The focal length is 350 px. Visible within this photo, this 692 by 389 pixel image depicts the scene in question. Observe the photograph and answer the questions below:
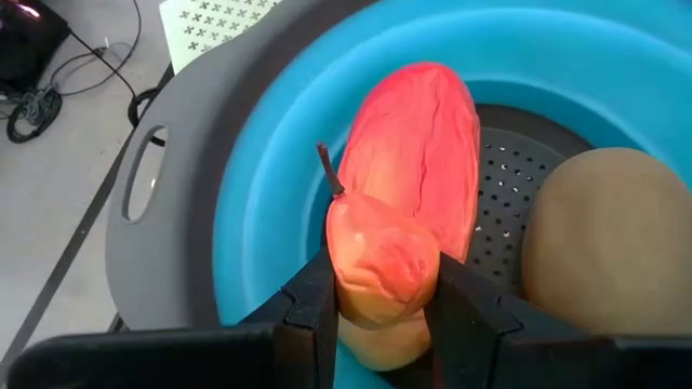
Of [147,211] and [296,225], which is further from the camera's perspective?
[296,225]

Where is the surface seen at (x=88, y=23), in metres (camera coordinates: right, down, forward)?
(-1.411, -0.948, 1.873)

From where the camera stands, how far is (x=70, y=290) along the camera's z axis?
1.360 metres

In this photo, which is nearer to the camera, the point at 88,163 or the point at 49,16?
the point at 88,163

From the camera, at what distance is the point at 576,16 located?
0.127 meters

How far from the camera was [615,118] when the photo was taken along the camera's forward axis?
0.136 meters

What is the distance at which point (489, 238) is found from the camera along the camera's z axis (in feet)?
0.529

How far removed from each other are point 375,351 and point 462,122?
8.6 cm

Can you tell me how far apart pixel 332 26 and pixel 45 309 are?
1.787 metres

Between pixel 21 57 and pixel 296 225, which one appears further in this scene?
pixel 21 57

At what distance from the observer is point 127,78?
1681mm

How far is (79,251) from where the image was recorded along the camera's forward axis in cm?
141.5

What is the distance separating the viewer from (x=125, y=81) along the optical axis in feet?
5.487

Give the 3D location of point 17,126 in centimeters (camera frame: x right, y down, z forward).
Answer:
(-164.4, -35.3, 172.0)

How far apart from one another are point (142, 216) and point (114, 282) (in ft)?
0.070

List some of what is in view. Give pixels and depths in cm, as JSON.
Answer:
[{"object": "orange-red oblong fruit", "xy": [407, 195], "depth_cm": 11.8}]

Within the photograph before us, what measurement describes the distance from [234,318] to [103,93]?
2.020 m

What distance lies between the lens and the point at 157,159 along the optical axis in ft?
0.398
